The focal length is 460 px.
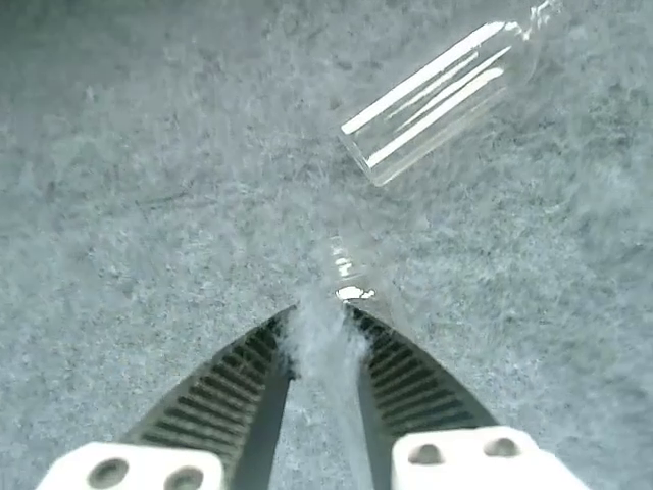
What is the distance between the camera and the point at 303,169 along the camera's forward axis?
249 mm

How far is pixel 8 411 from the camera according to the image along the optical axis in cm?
27.8

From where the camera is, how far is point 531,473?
7.0 centimetres

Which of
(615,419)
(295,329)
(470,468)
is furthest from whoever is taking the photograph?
(615,419)

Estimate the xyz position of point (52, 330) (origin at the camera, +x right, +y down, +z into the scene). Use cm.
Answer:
(-16.5, 5.0, 27.7)

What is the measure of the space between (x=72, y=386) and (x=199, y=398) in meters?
0.218

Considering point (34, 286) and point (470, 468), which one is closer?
point (470, 468)

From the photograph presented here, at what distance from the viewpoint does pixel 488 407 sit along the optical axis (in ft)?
0.698

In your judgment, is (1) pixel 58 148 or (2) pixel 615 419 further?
(1) pixel 58 148

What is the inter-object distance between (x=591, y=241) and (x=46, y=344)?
0.302 meters

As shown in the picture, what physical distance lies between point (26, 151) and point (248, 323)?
19.4cm

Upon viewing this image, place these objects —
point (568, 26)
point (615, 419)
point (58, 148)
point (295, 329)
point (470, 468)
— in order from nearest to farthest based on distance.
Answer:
point (470, 468) → point (295, 329) → point (615, 419) → point (568, 26) → point (58, 148)

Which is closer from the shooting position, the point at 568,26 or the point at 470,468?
the point at 470,468

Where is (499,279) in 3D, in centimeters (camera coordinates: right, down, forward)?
(8.1, 1.5, 21.7)

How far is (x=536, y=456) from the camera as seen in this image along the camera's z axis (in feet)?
0.240

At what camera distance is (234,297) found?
250 millimetres

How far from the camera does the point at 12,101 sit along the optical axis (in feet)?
1.020

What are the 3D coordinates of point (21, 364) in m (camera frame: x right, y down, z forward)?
(-0.186, 0.071, 0.280)

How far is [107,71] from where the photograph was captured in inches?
11.55

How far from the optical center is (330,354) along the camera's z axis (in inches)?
4.39

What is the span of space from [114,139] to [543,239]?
249mm

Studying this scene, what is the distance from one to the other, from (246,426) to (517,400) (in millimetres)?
161

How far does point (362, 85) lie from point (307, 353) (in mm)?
177
